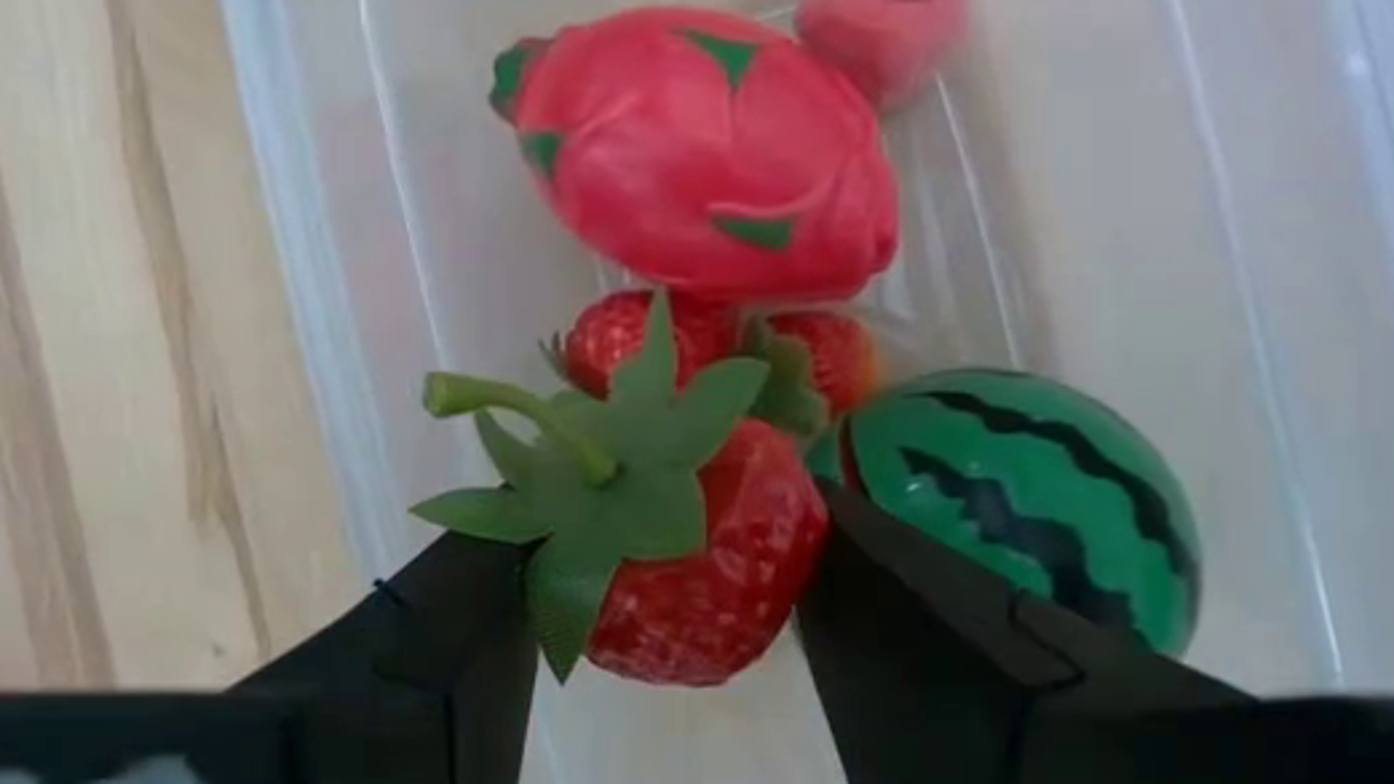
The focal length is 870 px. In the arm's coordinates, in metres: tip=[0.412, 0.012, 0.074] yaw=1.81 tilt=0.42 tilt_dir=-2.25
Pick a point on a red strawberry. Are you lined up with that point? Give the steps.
Red strawberry: pixel (699, 552)
Going straight down, the gripper lands at: (666, 514)
Offset right in the picture ~ 0.008 m
Offset up in the picture ~ 0.001 m
Picture right, in the arm's axes = (cos(yaw), sin(yaw)) = (cos(1.81), sin(1.81)) = (-0.237, 0.972)
Picture up, in the arm's axes = (-sin(yaw), cos(yaw)) = (-0.972, -0.237)
Move = offset right * picture right + offset up * picture up = 0.008 * (-0.237, 0.972) + 0.001 * (-0.972, -0.237) = (-0.003, 0.008) m
Goal = tip + move = (0.412, 0.012) + (-0.003, 0.008) = (0.409, 0.020) m
Distance to move = sqrt((-0.003)**2 + 0.008**2) = 0.009 m
Lined up (within 0.02 m)? 0.009 < 0.02, so yes
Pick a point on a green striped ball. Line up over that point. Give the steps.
Green striped ball: pixel (1020, 501)
Going straight down, the gripper lands at: (666, 514)
Offset right in the picture ~ 0.045 m
Offset up in the picture ~ 0.000 m
Picture right, in the arm's axes = (cos(yaw), sin(yaw)) = (cos(1.81), sin(1.81)) = (-0.237, 0.972)
Picture up, in the arm's axes = (-sin(yaw), cos(yaw)) = (-0.972, -0.237)
Move = offset right * picture right + offset up * picture up = 0.045 * (-0.237, 0.972) + 0.000 * (-0.972, -0.237) = (-0.011, 0.044) m
Goal = tip + move = (0.412, 0.012) + (-0.011, 0.044) = (0.401, 0.056) m
Distance to move = sqrt((-0.011)**2 + 0.044**2) = 0.045 m
Lined up before moving (within 0.02 m)? 0.045 >= 0.02, so no
